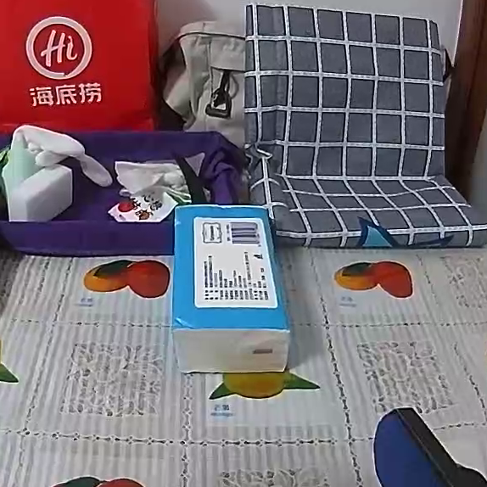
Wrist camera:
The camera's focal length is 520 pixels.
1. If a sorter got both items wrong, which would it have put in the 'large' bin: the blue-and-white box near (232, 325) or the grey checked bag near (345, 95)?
The blue-and-white box
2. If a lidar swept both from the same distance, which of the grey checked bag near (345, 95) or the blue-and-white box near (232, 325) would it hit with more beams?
The grey checked bag
